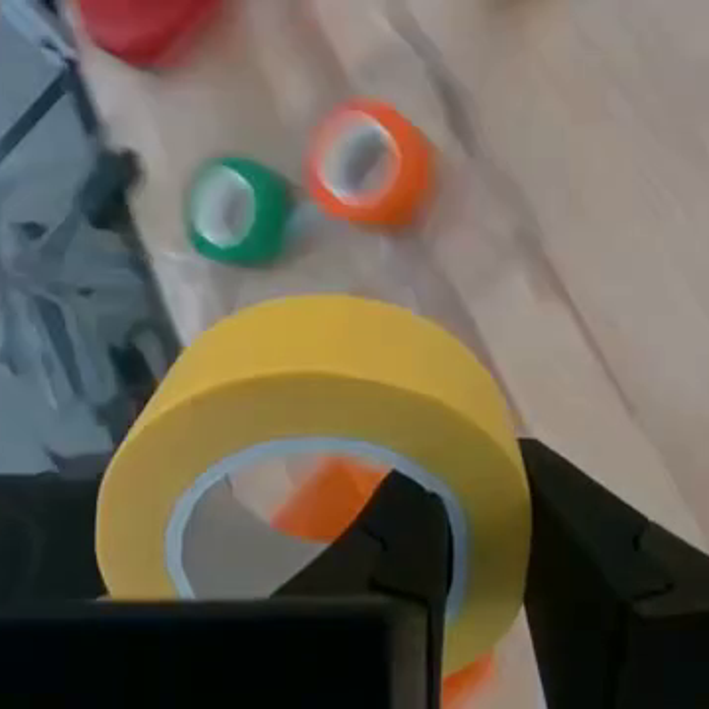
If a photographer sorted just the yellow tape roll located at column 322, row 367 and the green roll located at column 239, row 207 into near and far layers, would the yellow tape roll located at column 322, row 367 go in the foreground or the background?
the foreground
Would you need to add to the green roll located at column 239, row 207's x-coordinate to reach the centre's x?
yes
